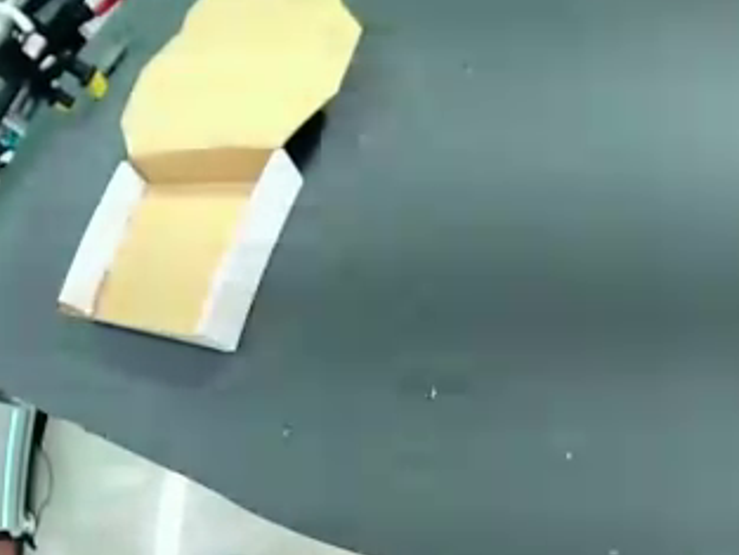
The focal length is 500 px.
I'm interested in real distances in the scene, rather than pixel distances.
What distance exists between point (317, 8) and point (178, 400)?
32.4 centimetres

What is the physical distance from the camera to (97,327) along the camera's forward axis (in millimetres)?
425

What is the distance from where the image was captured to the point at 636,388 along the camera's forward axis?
9.67 inches

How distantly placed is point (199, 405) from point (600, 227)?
30.4 centimetres

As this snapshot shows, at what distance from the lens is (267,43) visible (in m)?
0.384

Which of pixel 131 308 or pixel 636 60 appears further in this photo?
pixel 131 308

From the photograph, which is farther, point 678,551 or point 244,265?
point 244,265

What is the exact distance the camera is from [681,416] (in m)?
0.230

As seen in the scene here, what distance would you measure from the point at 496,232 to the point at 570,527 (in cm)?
18.8

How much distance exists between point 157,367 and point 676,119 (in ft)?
1.448

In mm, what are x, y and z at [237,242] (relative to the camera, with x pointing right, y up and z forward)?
(-92, 27, 335)

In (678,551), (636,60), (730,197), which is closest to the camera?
(678,551)

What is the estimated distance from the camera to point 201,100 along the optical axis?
40.1cm

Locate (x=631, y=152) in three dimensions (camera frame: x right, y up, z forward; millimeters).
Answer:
(174, 97, 307)

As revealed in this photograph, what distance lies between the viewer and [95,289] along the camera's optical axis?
0.430m

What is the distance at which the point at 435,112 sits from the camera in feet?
1.227

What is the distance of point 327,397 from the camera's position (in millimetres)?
310

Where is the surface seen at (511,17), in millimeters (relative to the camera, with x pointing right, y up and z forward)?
(109, 246, 402)

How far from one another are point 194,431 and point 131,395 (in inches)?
3.31

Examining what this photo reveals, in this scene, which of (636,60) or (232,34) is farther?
(232,34)

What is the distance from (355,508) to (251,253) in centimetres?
18.7

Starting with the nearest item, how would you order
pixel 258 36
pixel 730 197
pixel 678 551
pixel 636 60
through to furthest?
pixel 678 551 < pixel 730 197 < pixel 636 60 < pixel 258 36

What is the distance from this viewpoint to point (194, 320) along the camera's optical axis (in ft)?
1.222
